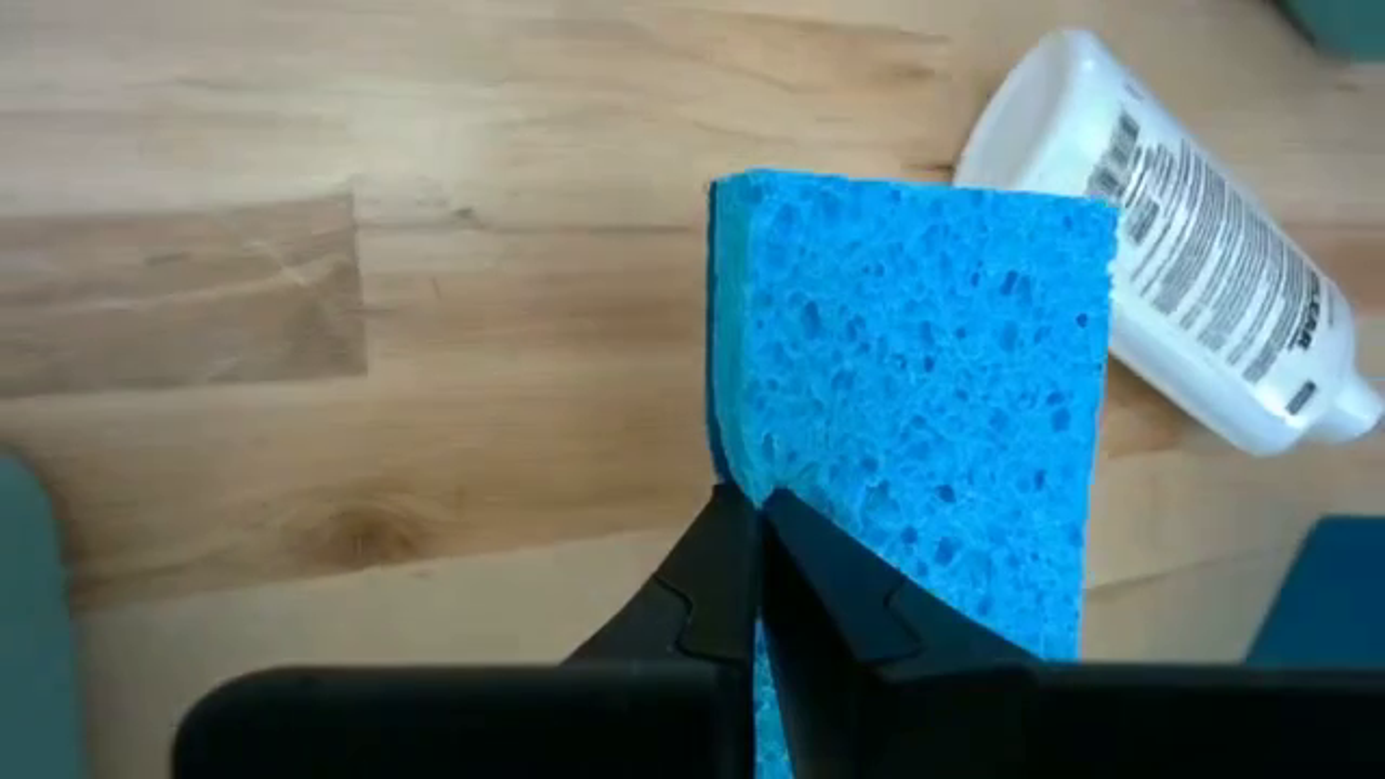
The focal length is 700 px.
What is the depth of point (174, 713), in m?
0.146
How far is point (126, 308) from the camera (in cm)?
13.9
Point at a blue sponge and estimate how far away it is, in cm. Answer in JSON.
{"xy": [920, 401], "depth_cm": 10.5}
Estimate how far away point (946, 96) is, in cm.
20.4
